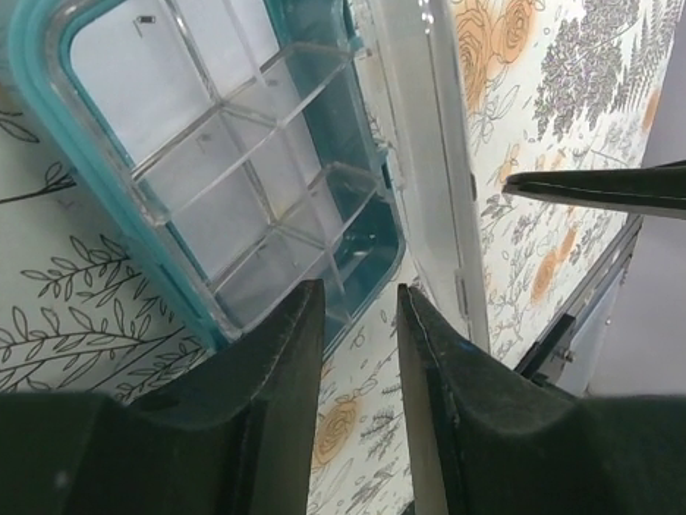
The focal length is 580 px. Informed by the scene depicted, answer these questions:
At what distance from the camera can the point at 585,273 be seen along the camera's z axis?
493 mm

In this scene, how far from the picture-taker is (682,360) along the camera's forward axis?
0.645 metres

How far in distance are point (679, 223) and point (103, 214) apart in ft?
2.032

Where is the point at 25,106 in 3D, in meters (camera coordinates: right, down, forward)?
(-0.047, -0.022, 0.085)

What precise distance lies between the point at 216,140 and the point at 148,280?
3.3 cm

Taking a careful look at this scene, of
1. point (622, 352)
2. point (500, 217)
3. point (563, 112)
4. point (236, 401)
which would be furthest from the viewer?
point (622, 352)

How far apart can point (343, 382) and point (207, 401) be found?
0.138 m

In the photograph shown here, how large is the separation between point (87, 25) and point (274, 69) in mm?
44

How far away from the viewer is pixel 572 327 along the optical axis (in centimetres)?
48.9

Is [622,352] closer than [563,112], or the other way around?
[563,112]

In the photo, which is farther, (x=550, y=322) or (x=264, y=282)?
(x=550, y=322)

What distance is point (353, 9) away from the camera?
0.367 ft

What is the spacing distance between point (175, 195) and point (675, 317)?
2.160 ft

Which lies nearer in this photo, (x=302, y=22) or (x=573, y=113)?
(x=302, y=22)

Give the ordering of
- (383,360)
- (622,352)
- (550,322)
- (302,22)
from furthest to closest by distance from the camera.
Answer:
(622,352)
(550,322)
(383,360)
(302,22)

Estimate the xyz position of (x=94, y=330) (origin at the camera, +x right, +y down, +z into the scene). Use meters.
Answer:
(-0.050, 0.015, 0.119)

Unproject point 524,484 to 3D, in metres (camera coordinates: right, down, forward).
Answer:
(0.013, 0.016, 0.041)

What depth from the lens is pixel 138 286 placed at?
124 millimetres

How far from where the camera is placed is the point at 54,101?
0.085 metres

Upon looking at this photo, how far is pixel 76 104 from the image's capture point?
0.090 metres

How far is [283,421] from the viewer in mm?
73

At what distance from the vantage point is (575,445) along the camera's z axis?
0.033 m

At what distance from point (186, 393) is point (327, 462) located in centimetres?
15.7
